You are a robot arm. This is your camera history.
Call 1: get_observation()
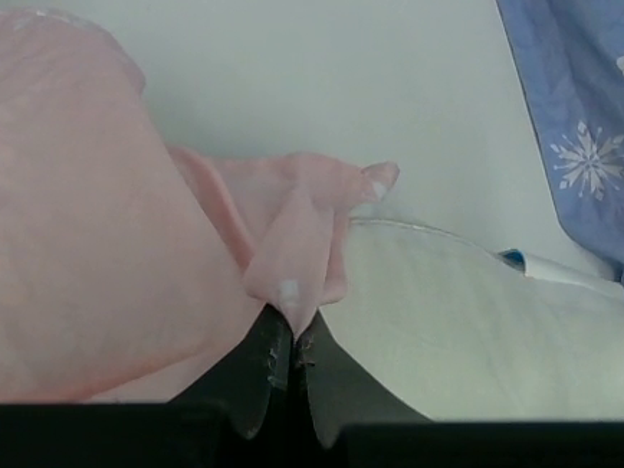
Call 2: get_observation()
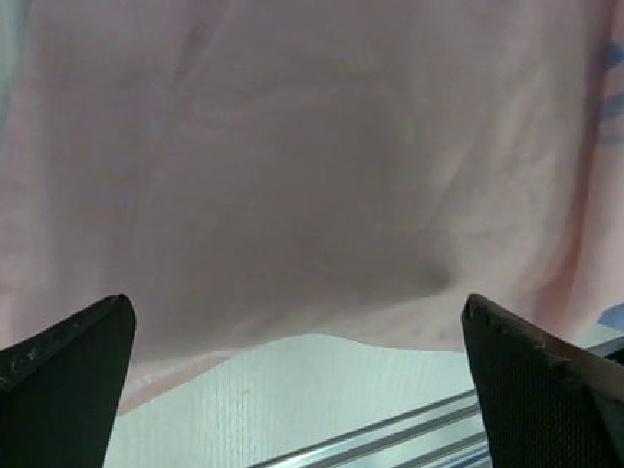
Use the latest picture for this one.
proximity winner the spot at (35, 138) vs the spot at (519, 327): the spot at (519, 327)
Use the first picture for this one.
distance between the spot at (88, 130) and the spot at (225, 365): 215 mm
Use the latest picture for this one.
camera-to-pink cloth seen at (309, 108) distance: 189 mm
